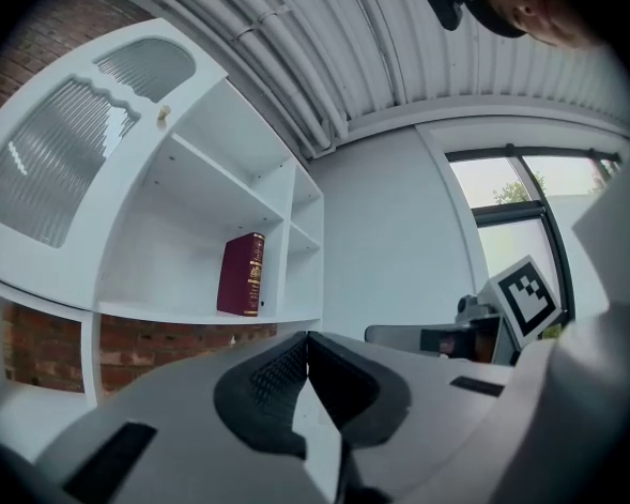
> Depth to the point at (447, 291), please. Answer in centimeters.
Roughly 71.9 centimeters.
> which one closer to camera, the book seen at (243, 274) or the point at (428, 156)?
Looks like the book seen at (243, 274).
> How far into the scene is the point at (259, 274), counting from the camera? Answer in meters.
0.413 meters.
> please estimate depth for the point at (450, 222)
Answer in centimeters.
I'd estimate 80.8 centimeters.
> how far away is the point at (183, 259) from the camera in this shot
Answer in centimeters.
40.8 centimeters from the camera.
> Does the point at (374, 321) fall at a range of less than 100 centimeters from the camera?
yes
